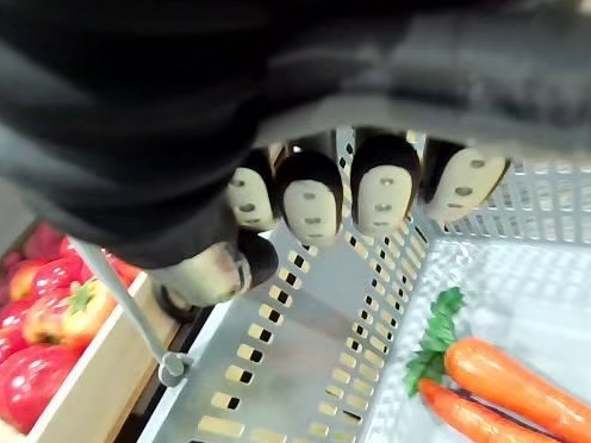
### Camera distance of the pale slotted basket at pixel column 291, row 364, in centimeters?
22.3 cm

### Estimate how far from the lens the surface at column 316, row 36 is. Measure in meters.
0.062 m

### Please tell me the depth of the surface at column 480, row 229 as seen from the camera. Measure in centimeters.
32.9 cm

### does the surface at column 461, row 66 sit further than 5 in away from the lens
no

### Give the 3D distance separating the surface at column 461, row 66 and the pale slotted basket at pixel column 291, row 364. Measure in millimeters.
203 mm

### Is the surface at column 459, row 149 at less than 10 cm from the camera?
yes

